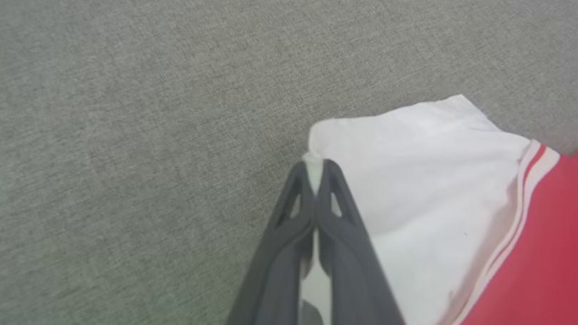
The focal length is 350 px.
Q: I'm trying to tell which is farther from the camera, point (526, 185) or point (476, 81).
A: point (476, 81)
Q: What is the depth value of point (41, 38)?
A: approx. 17.1 cm
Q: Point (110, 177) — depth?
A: approx. 15.2 cm
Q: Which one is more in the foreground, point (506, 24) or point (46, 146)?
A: point (46, 146)
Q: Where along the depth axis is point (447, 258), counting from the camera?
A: approx. 15.1 cm
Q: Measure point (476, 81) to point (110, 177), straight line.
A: approx. 19.8 cm
